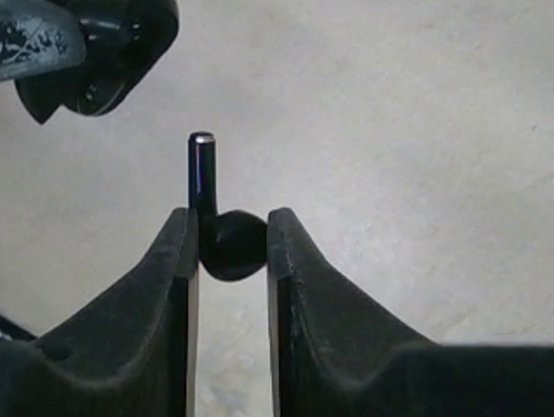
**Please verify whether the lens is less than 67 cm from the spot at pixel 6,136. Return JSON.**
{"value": true}

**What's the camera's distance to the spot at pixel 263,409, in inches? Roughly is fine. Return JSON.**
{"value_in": 14}

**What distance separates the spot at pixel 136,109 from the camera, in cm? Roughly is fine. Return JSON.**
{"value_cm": 32}

